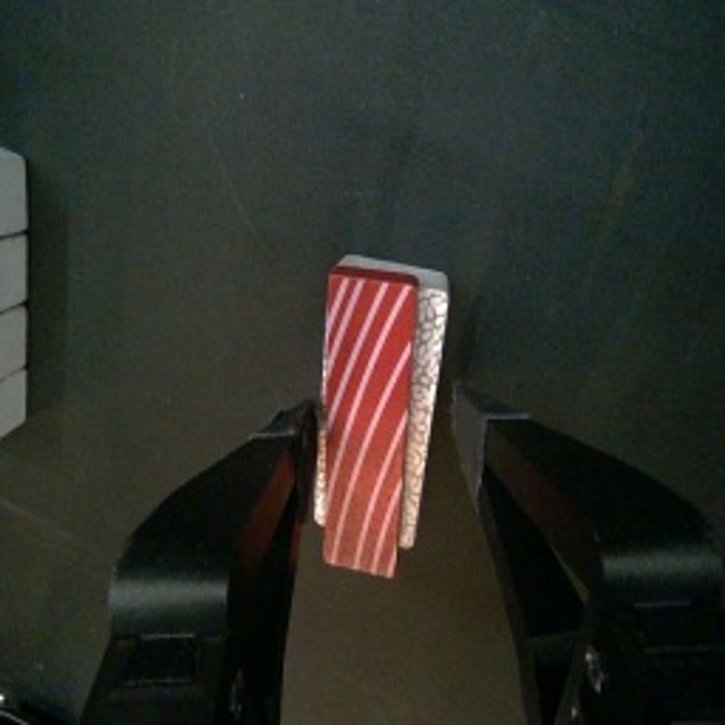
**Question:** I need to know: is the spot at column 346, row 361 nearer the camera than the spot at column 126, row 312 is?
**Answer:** yes

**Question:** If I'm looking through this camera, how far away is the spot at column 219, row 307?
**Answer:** 16.8 cm

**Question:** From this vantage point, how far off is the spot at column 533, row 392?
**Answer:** 15.7 cm

